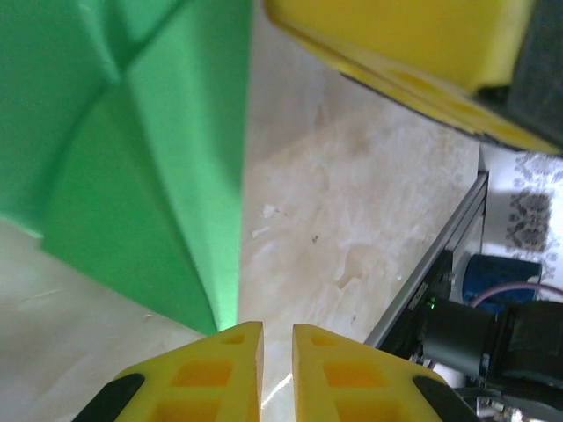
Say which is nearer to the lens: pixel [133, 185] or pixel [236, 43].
pixel [133, 185]
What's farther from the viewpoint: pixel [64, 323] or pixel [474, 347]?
pixel [474, 347]
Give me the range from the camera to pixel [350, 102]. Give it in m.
0.19
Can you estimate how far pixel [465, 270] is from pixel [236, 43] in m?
0.50
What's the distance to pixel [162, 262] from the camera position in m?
0.12
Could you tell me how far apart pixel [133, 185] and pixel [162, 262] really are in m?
0.03
